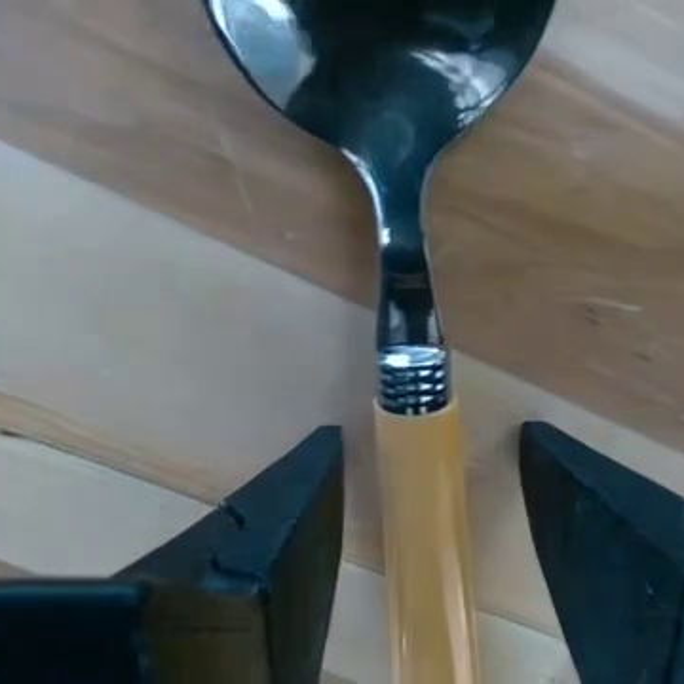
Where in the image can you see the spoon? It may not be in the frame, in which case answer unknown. (x=401, y=285)
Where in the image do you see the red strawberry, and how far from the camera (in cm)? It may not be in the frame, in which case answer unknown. unknown
